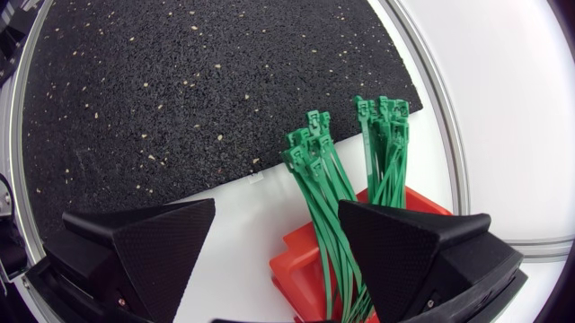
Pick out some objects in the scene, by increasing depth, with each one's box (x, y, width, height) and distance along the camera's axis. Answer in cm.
- green cable tie: [293, 128, 17, 24]; 11.9 cm
- green cable tie: [281, 146, 55, 173]; 12.0 cm
- green cable tie: [308, 158, 30, 56]; 12.1 cm
- green cable tie: [317, 134, 32, 66]; 12.5 cm
- green cable tie: [306, 110, 16, 26]; 12.8 cm
- green cable tie: [299, 167, 50, 124]; 13.0 cm
- green cable tie: [309, 187, 52, 95]; 13.0 cm
- green cable tie: [301, 167, 44, 123]; 13.1 cm
- green cable tie: [354, 96, 22, 105]; 13.7 cm
- green cable tie: [378, 96, 12, 26]; 14.5 cm
- black speckled rubber mat: [22, 0, 399, 238]; 14.8 cm

